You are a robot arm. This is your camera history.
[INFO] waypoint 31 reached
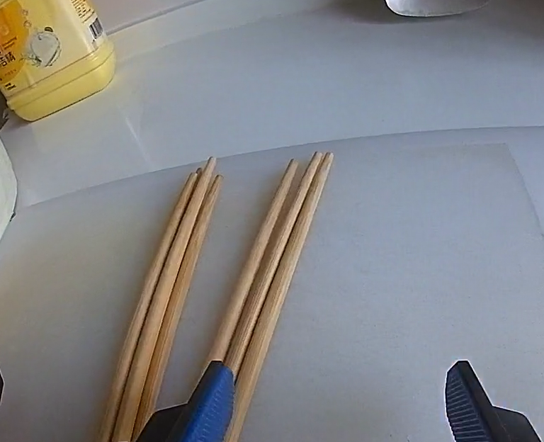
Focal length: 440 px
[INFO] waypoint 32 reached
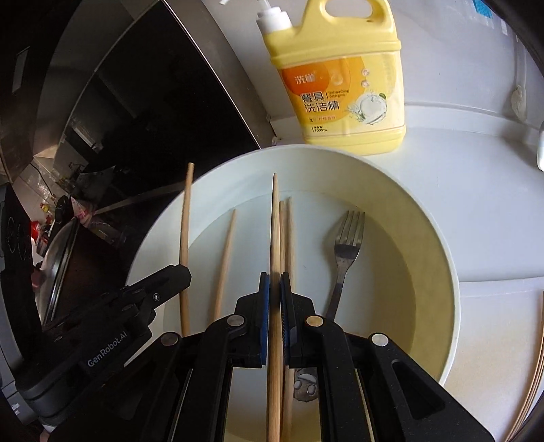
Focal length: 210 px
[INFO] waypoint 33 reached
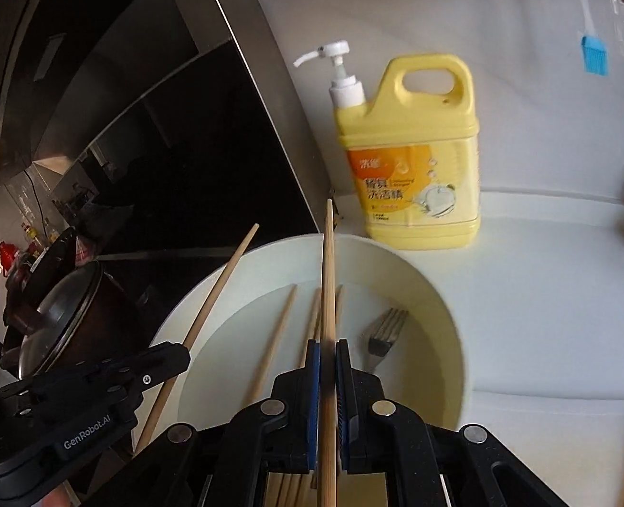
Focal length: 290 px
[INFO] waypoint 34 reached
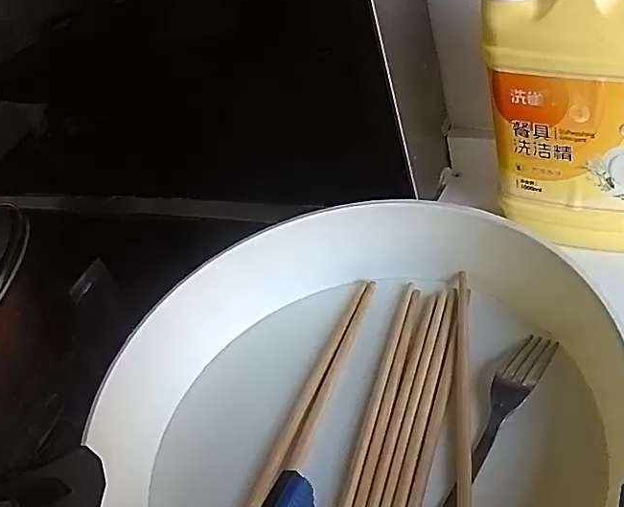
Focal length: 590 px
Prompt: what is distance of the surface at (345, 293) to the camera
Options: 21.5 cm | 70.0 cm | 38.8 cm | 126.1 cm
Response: 38.8 cm

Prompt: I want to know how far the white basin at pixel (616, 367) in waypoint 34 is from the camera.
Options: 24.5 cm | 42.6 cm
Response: 24.5 cm

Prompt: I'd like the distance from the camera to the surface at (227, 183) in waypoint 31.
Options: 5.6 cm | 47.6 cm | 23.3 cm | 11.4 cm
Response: 23.3 cm

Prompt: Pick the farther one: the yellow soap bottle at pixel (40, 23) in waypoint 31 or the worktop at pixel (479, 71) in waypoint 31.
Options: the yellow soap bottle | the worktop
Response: the yellow soap bottle

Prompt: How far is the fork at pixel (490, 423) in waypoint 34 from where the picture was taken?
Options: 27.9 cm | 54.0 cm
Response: 27.9 cm

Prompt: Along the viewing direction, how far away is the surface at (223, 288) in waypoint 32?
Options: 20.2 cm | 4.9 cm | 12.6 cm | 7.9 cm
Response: 20.2 cm

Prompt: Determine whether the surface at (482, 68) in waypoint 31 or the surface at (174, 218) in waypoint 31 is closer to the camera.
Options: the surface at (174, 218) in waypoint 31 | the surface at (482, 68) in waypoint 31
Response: the surface at (174, 218) in waypoint 31

